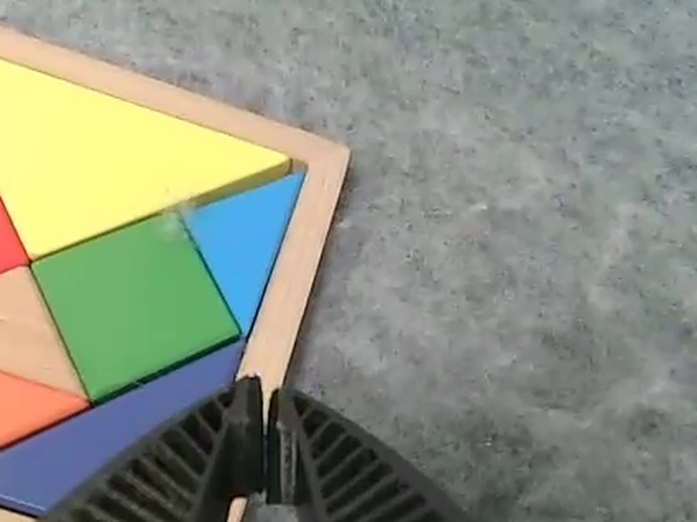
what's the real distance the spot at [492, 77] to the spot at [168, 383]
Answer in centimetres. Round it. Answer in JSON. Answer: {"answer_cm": 13}
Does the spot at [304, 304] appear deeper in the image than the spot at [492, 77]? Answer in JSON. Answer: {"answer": false}
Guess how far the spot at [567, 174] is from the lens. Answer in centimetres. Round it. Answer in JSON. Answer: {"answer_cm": 22}
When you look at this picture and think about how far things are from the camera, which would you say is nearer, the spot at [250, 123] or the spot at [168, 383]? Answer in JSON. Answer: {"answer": "spot at [168, 383]"}
